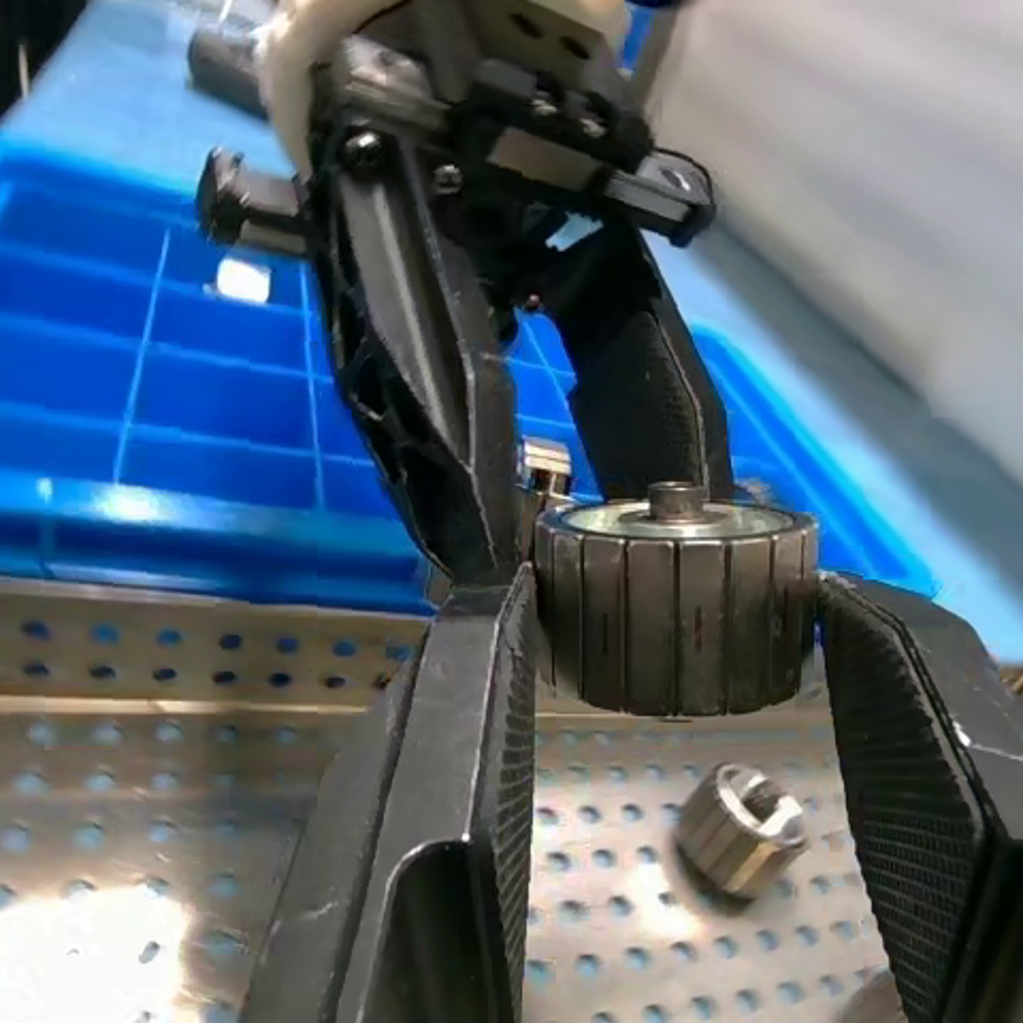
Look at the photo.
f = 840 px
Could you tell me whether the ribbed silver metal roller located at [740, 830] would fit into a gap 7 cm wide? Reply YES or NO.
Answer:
YES
